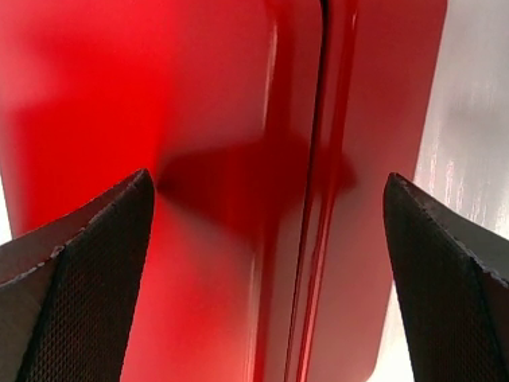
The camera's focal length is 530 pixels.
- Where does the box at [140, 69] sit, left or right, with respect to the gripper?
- Left.
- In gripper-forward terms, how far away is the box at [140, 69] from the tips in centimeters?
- 2.1 cm.
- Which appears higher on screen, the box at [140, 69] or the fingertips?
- The box at [140, 69].
